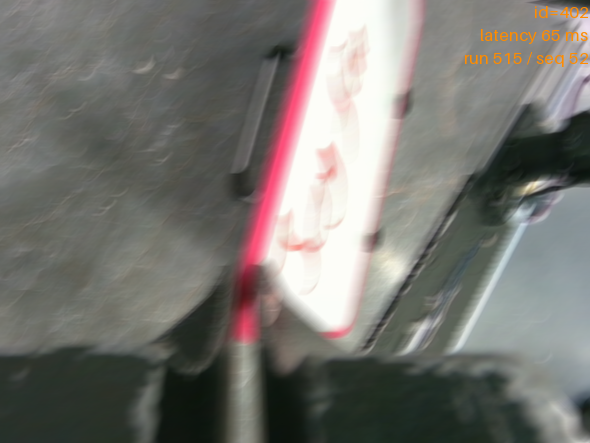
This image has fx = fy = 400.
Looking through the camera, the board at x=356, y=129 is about 25.8 cm away.
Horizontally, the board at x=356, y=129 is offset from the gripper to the right.
